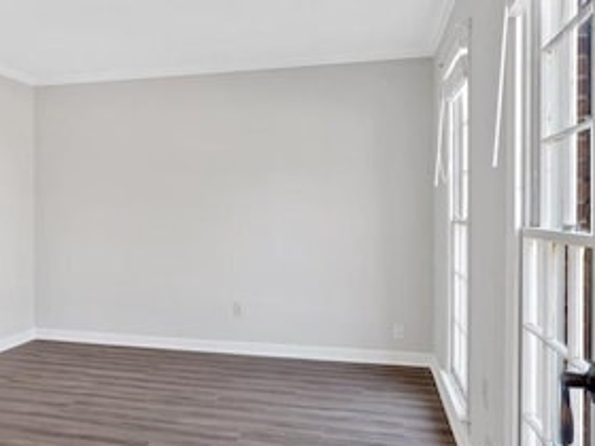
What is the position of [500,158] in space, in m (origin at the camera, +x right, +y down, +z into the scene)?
(0.70, -0.24, 2.40)

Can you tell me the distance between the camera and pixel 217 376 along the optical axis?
461cm

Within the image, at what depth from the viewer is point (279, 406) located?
4018mm

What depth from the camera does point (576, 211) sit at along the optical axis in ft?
6.23

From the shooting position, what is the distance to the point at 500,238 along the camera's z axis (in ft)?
8.05

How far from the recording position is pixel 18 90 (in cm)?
526

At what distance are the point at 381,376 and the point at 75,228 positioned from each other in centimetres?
297

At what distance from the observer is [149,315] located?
5467 millimetres

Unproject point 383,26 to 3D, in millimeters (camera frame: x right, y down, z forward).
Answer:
(559, -1377, 4457)

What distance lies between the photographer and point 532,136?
217 centimetres

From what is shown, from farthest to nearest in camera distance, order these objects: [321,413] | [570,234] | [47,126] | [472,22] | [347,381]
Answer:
[47,126], [347,381], [321,413], [472,22], [570,234]

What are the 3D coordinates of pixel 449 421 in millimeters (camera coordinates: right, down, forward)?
(827, 1143, 3879)

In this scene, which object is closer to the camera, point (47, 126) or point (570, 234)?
point (570, 234)

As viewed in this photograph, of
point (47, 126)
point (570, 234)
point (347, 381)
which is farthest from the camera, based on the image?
point (47, 126)

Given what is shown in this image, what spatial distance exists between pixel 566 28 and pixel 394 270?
3533mm

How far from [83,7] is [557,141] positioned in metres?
2.84

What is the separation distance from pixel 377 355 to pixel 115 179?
2716mm

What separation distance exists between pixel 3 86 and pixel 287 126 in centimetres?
255

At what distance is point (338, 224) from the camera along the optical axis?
5.26 m

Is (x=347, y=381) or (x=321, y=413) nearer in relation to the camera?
(x=321, y=413)

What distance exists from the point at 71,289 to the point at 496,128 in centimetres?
433

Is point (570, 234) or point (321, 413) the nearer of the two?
point (570, 234)

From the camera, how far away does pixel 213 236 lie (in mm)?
5378
